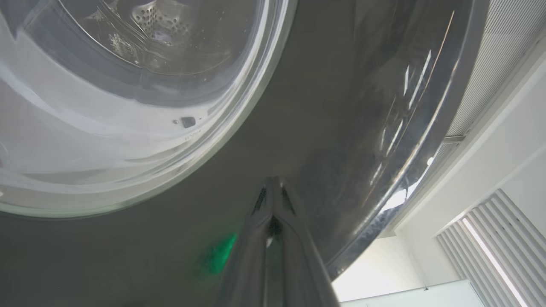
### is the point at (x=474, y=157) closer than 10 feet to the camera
yes

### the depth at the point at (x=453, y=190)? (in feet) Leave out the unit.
6.4

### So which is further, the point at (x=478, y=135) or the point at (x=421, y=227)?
point at (x=421, y=227)

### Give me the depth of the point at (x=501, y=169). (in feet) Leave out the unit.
5.1

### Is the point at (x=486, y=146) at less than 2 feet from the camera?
no

